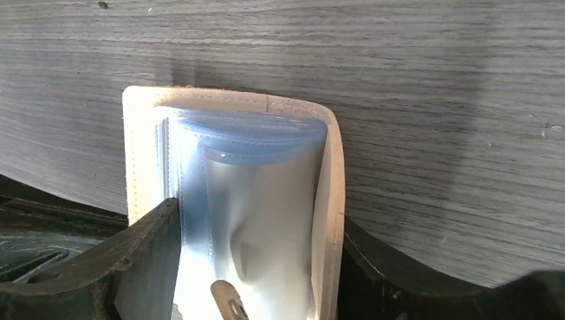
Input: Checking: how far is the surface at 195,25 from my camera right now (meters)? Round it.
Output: 0.16 m
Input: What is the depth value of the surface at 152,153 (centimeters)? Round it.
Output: 15 cm
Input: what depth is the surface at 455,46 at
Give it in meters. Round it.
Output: 0.12 m
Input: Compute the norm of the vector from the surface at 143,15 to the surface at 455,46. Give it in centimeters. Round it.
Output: 13 cm
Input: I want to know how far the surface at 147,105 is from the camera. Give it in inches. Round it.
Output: 6 in
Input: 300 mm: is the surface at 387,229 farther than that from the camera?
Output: no
